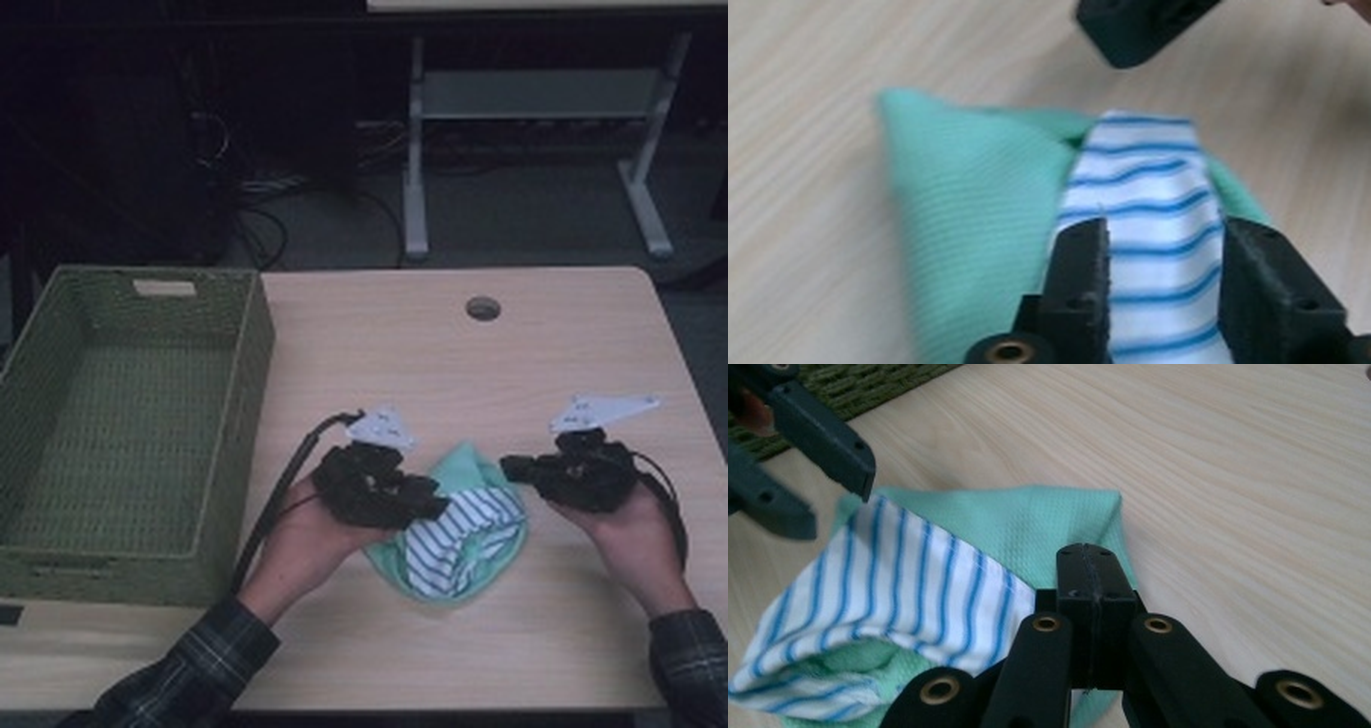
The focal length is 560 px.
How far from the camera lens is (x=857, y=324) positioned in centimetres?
17.0

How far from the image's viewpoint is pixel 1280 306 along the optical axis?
73 millimetres

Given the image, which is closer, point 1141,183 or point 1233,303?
point 1233,303

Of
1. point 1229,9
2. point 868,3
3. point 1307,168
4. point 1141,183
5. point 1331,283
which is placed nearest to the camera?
point 1141,183

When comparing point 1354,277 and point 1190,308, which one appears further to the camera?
point 1354,277

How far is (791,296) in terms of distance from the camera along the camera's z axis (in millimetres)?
173

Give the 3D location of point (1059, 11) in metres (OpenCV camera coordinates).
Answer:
(0.006, -0.079, 0.268)

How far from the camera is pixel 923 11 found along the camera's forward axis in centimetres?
25.6

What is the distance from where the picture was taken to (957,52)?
0.800ft

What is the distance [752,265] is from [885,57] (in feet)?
0.324

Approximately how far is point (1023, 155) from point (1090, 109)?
71 mm

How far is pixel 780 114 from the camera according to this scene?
0.214 meters

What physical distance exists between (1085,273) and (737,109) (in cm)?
17.8

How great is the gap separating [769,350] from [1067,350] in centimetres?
12.3

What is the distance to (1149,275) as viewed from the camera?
0.158 metres

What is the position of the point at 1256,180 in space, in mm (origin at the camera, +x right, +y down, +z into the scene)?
(85, -1, 220)

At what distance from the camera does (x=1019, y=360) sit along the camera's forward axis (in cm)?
6.9

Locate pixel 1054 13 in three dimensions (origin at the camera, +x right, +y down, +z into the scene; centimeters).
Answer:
(0.3, -7.8, 26.7)

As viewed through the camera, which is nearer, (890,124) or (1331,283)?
(890,124)

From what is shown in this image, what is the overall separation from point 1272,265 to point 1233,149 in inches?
6.05

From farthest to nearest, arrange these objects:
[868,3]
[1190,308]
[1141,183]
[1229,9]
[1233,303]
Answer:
[1229,9] > [868,3] > [1141,183] > [1190,308] > [1233,303]

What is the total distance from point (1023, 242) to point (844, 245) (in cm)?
6.6

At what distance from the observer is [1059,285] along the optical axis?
0.082 m
